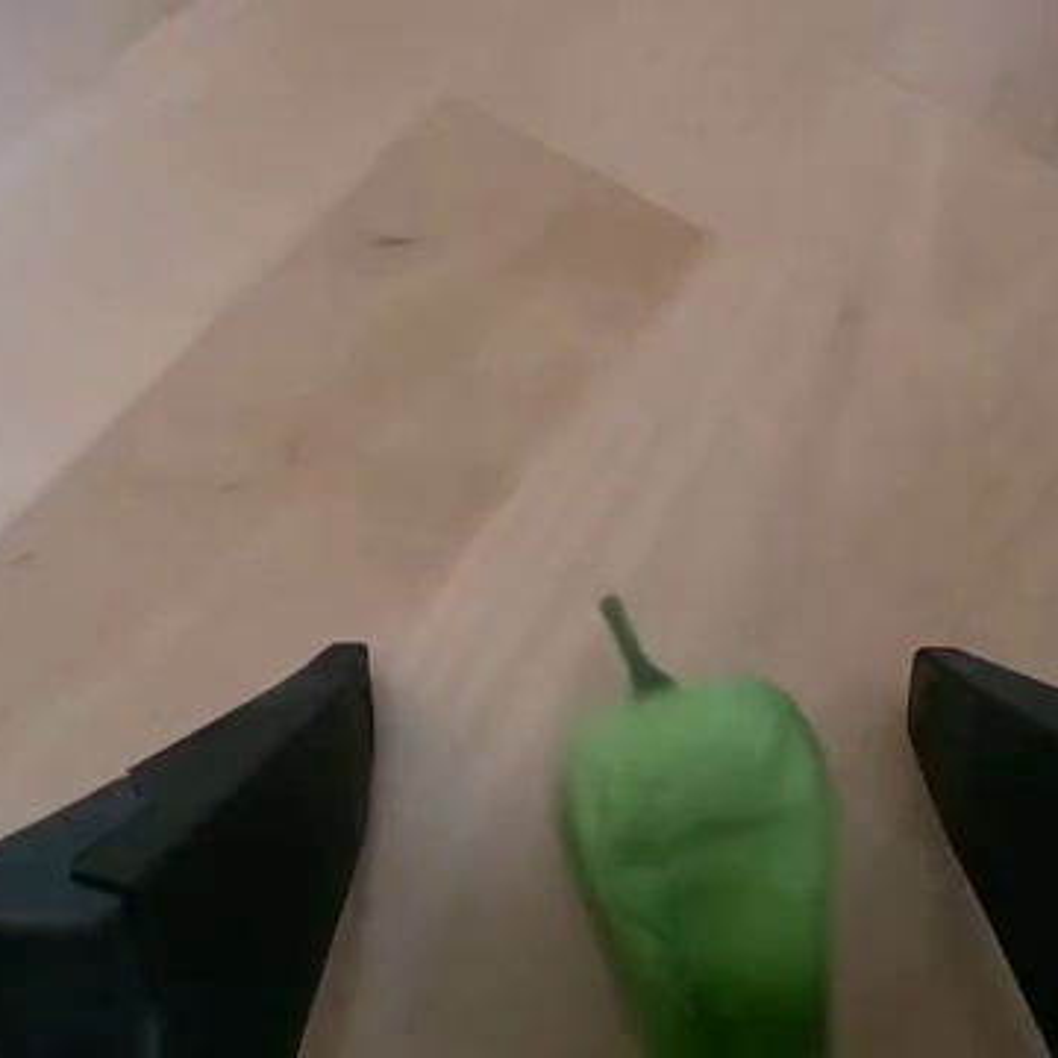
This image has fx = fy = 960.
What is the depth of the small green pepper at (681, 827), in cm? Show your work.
Real size: about 2.9 cm
Edges: (562, 827), (833, 827)
Size in pixels = 833 - 562 = 271 px
Depth = focal length * real size / size in pixels = 960 * 2.9 / 271 = 10.3 cm
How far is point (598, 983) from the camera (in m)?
0.095
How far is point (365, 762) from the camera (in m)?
0.103
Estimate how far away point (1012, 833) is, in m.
0.086
